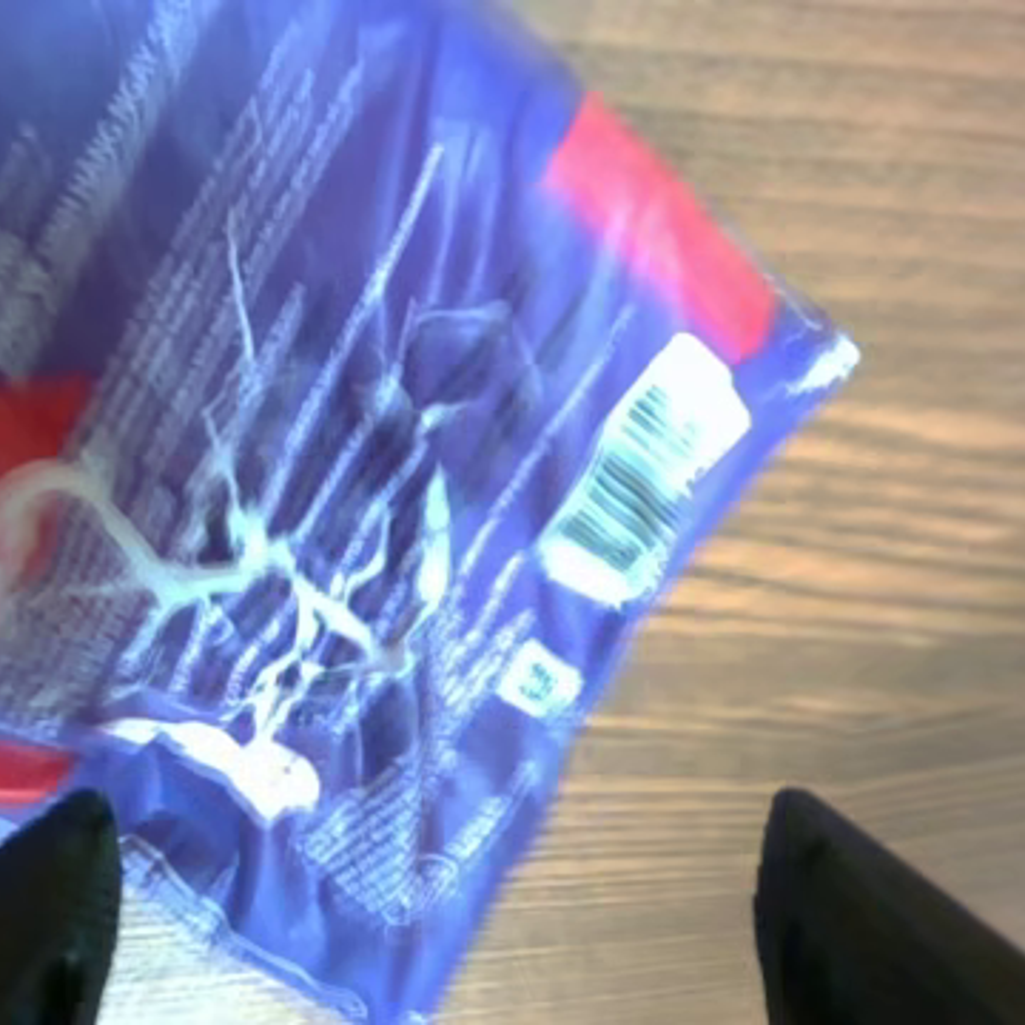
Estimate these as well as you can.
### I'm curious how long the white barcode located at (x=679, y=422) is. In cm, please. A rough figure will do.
5 cm.

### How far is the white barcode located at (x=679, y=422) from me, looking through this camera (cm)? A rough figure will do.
18 cm.

